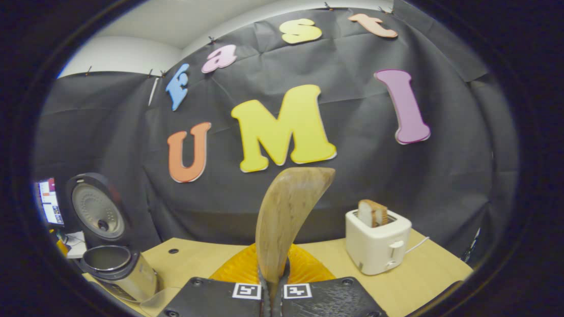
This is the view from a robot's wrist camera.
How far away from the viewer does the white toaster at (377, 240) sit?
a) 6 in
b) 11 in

b)

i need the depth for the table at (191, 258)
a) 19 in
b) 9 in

a)

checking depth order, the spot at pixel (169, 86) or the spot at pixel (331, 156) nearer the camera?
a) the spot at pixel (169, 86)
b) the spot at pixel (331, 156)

b)

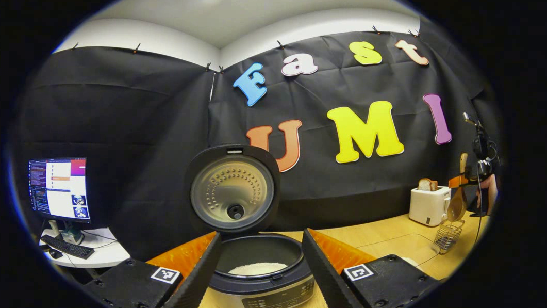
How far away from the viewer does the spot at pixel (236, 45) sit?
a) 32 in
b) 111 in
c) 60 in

c)

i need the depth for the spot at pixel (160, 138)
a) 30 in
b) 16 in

a)

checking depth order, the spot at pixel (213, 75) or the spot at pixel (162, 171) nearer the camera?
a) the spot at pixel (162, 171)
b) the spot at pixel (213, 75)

a)

